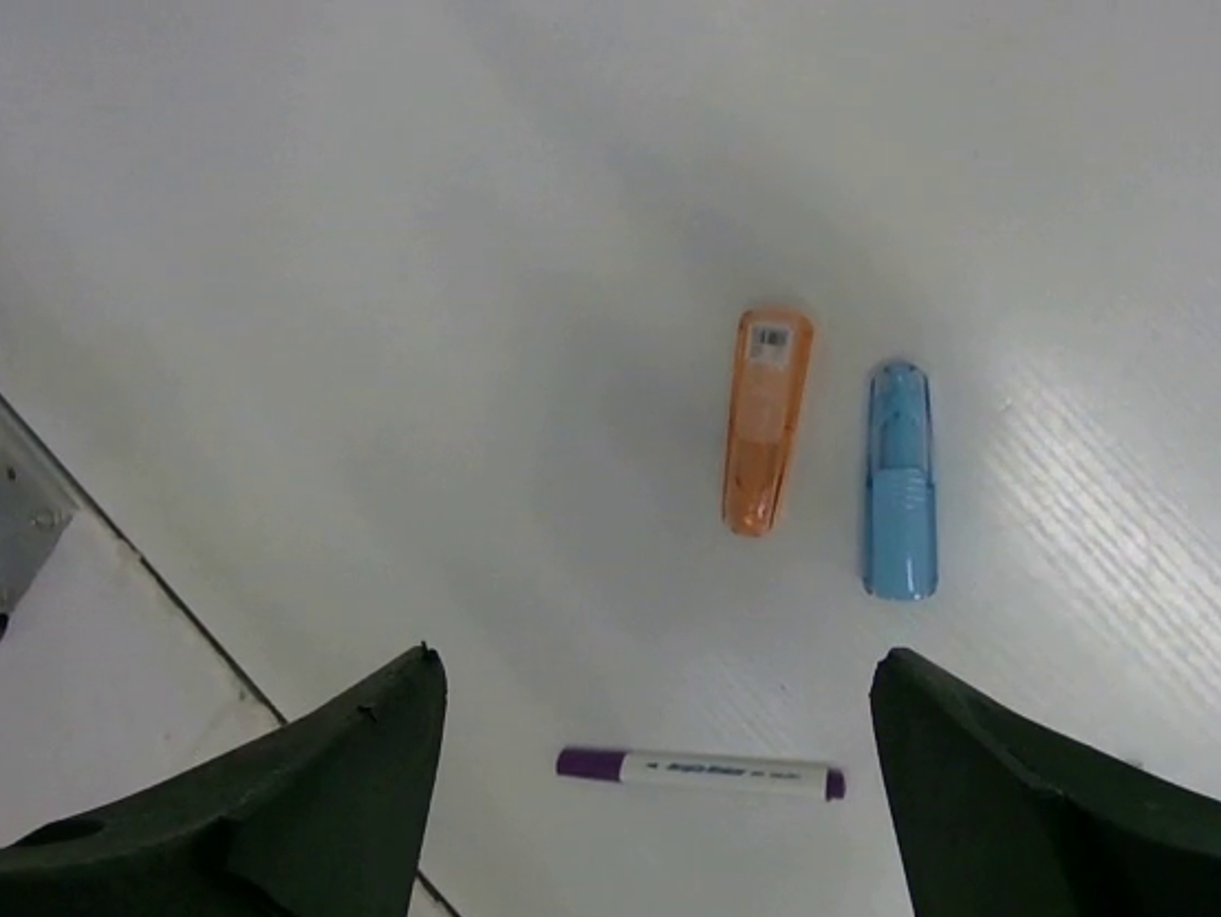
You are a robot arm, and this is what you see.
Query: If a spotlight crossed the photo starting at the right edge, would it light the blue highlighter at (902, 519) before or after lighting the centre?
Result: Before
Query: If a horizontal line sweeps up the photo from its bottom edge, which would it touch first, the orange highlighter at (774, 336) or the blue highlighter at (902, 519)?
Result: The blue highlighter
